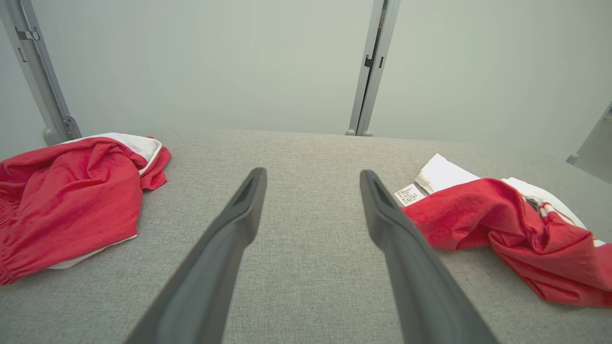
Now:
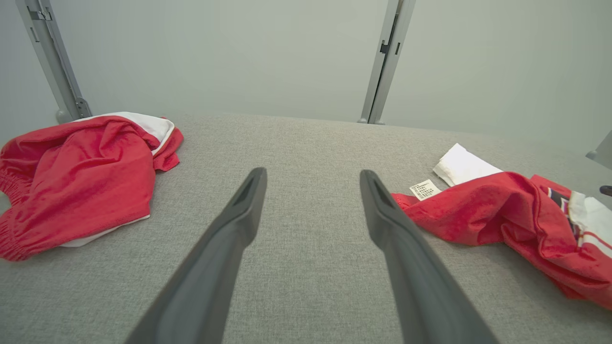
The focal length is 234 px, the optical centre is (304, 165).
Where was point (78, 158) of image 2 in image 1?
[66, 180]
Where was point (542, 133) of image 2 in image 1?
[524, 139]
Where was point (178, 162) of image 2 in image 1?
[165, 181]
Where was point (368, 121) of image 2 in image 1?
[356, 132]
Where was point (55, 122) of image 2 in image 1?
[43, 142]
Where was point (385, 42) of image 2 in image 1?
[369, 56]
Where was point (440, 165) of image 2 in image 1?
[421, 175]
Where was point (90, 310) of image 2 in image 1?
[78, 331]
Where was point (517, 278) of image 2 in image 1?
[495, 283]
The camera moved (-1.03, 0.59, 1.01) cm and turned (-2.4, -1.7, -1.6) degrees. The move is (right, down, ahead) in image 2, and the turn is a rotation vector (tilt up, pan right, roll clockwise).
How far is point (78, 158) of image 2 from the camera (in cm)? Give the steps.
Match in image 1: (66, 180)
Lens distortion: too large to triangulate
Estimated depth ≈ 23.7 cm
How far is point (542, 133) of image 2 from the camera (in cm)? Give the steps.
Match in image 1: (524, 139)
Lens distortion: too large to triangulate
Estimated depth ≈ 90.9 cm
